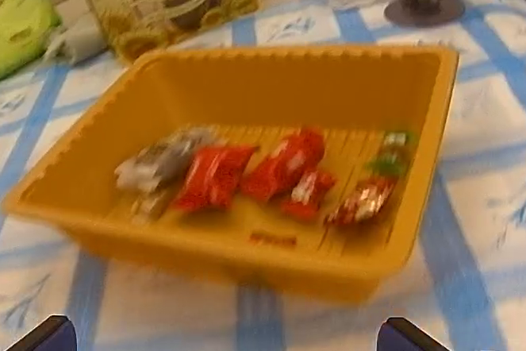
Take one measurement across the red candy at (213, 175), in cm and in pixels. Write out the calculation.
Actual size ≈ 3.6 cm
Endpoints: (191, 165), (237, 187)
Size in pixels = √((237 − 191)² + (187 − 165)²) = 51 px
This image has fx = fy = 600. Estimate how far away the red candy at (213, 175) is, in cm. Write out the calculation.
Distance = focal length × actual size / size in pixels = 600 × 3.6 / 51 = 42.4 cm
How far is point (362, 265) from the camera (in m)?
0.269
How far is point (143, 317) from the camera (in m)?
0.366
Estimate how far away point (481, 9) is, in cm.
55.0
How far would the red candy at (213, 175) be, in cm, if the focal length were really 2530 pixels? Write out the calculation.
Distance = focal length × actual size / size in pixels = 2530 × 3.6 / 51 = 178.6 cm
